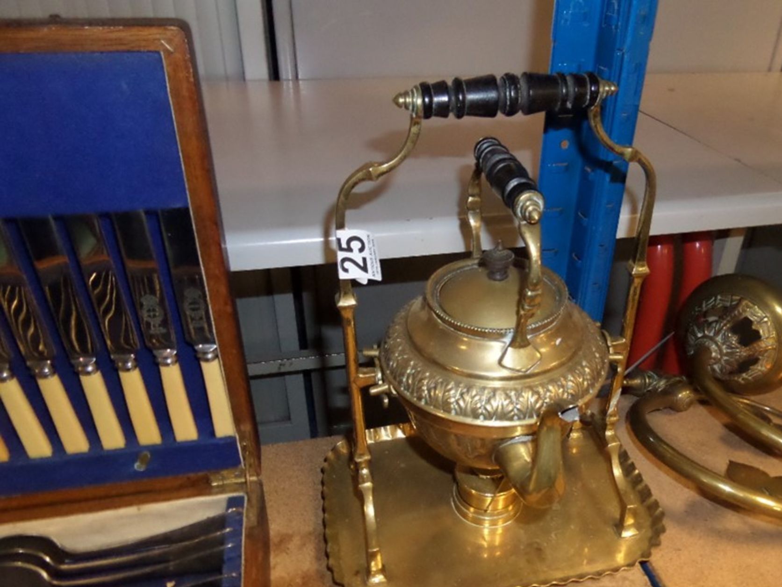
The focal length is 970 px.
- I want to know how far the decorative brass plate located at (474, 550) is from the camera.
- Approximately 73.8 cm.
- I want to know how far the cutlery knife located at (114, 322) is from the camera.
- Approximately 67.6 cm.
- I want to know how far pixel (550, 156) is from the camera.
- Approximately 74.9 cm.
